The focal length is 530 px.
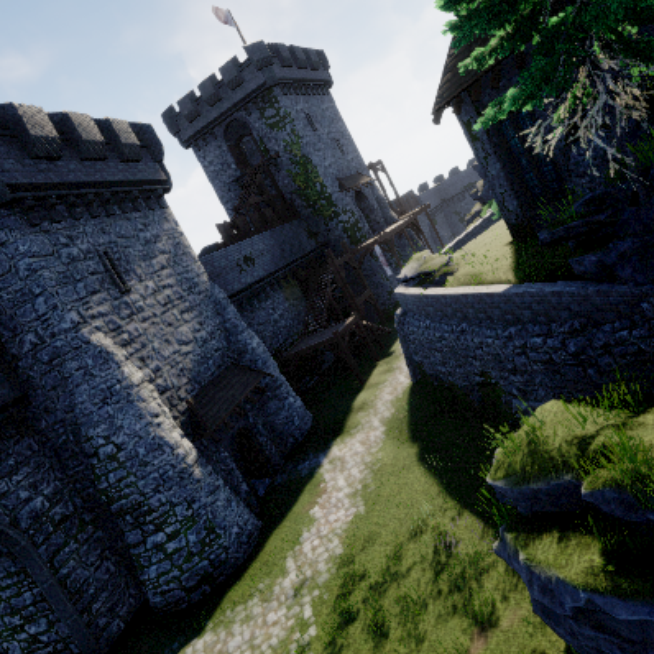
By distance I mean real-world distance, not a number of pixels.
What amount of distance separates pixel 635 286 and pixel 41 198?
18.0 m

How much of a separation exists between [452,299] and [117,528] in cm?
1404

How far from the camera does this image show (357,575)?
47.8 feet

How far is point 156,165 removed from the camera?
2541cm

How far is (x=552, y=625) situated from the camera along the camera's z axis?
28.3 ft

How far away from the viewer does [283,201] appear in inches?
1678

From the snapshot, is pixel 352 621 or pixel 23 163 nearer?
pixel 352 621

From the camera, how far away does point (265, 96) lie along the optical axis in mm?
40182

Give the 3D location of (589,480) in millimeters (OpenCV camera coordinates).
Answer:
(3931, 2266, 7731)

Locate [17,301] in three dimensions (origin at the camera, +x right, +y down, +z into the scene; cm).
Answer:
(-982, -90, 1763)

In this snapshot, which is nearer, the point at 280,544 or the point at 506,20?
the point at 506,20

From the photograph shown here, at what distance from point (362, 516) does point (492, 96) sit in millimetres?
14768

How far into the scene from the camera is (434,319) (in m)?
19.5

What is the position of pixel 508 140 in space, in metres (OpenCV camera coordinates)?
(6.49, -6.68, 17.85)

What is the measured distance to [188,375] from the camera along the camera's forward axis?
21865mm

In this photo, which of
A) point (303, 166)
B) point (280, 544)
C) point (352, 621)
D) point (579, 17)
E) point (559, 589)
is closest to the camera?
point (559, 589)

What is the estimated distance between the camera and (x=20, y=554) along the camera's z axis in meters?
16.8

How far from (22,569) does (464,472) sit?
13815mm

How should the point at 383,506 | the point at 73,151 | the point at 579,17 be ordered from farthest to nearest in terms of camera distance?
1. the point at 73,151
2. the point at 383,506
3. the point at 579,17

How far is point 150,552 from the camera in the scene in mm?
18267

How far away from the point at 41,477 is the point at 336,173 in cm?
3227

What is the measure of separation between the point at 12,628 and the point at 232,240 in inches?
870
